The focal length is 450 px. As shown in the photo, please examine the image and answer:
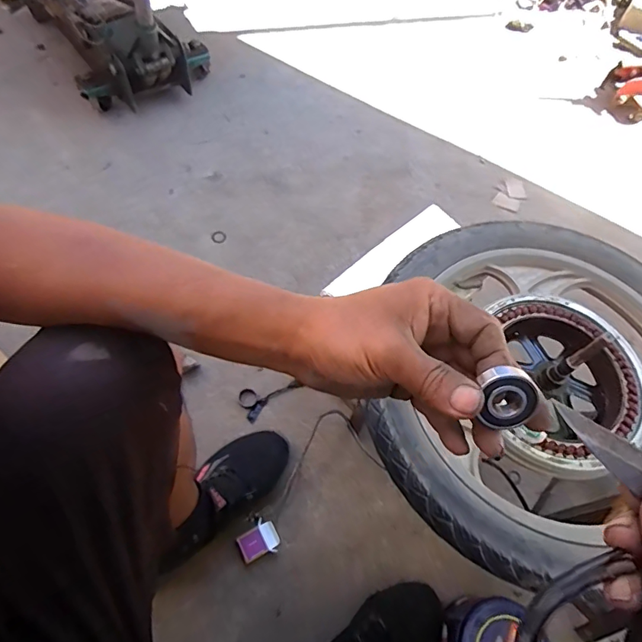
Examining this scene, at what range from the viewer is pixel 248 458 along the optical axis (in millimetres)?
710

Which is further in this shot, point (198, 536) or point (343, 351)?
point (198, 536)

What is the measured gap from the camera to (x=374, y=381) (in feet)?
0.840

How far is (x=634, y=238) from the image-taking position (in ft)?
3.386

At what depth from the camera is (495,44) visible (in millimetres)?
1361

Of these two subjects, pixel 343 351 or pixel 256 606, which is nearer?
pixel 343 351

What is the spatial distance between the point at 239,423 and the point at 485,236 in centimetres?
49.1

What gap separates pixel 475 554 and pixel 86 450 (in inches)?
14.04

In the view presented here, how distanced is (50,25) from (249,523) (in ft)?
4.493

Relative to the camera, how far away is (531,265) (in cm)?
60.5

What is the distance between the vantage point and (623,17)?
1.404 m

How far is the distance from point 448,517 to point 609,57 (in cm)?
152.2

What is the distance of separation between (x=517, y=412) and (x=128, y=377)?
23.7cm

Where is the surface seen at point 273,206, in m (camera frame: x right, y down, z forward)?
(-0.104, -0.254, 1.003)

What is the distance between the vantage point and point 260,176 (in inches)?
40.49

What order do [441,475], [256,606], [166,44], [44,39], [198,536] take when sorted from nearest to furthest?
[441,475]
[198,536]
[256,606]
[166,44]
[44,39]

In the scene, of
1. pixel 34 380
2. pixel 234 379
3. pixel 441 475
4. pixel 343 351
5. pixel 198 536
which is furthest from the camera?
pixel 234 379

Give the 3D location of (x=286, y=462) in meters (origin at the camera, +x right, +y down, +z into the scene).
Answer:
(-0.056, 0.231, 0.737)

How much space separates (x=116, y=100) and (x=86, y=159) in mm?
176

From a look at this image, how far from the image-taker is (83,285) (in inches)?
10.64

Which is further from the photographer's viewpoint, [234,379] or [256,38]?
[256,38]

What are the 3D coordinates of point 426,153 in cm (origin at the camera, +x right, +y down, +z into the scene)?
(24.8, -39.5, 106.9)

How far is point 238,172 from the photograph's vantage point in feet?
3.363
